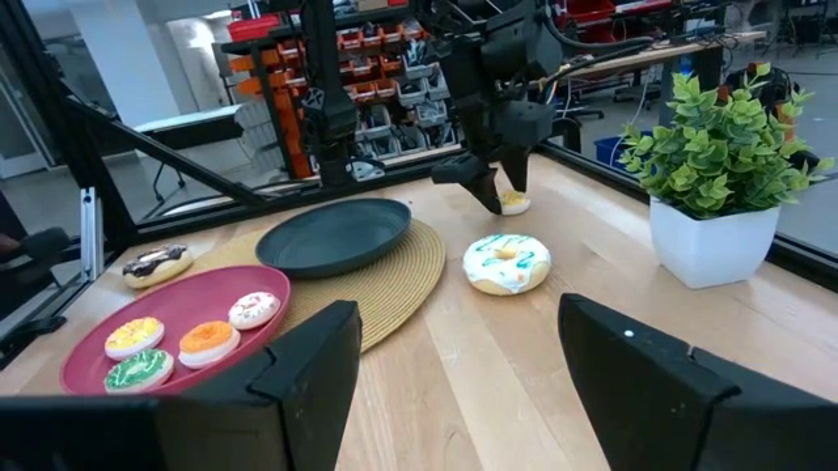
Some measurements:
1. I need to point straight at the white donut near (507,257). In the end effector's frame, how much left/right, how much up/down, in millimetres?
Move 70 millimetres to the right and 102 millimetres down.
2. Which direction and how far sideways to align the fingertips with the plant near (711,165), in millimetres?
Just about 202 millimetres to the right.
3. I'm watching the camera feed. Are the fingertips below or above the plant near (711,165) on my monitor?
The fingertips appear below the plant near (711,165) in the photo.
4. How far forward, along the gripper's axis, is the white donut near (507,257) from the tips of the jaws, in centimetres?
Around 27.1 centimetres forward.
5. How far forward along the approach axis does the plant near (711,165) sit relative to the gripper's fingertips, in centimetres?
21.2 centimetres from the fingertips.
